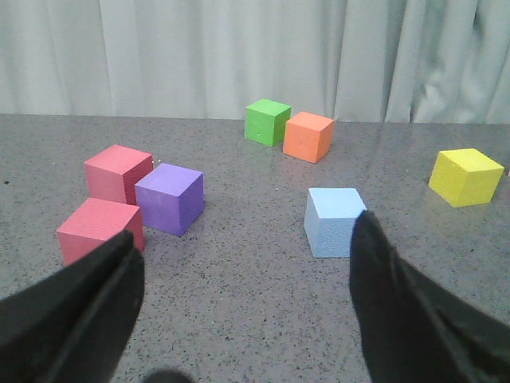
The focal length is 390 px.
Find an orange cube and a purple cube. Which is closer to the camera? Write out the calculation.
Orange cube: pixel (308, 132), depth ≈ 62.9 cm
Purple cube: pixel (170, 191), depth ≈ 45.6 cm
Comparison: 45.6 < 62.9
Answer: purple cube
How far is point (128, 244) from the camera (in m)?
0.10
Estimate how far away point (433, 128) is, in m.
0.80
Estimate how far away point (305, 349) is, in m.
0.36
